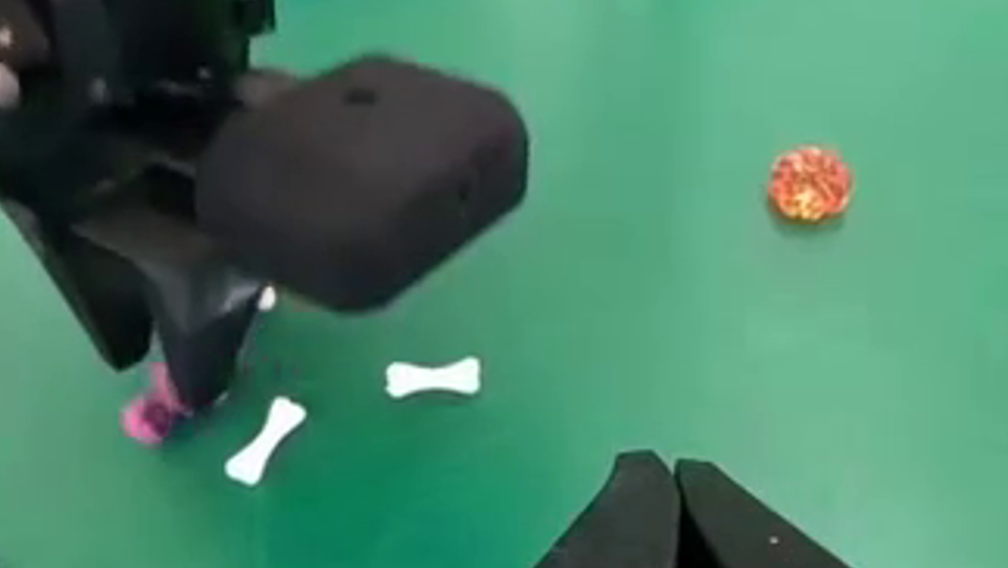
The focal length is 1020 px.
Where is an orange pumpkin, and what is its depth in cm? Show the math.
Position in the image: (809, 182)
Opposite edges: (769, 184), (853, 184)
Size in pixels = 853 - 769 = 84 px
Real size: about 2.5 cm
Distance = focal length * real size / size in pixels = 1020 * 2.5 / 84 = 30.4 cm
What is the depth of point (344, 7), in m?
0.38
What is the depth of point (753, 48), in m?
0.35
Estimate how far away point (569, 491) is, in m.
0.25
